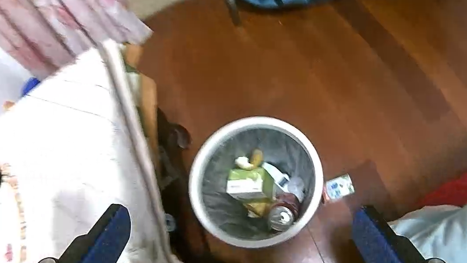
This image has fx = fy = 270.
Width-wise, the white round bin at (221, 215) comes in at 9.7 inches.
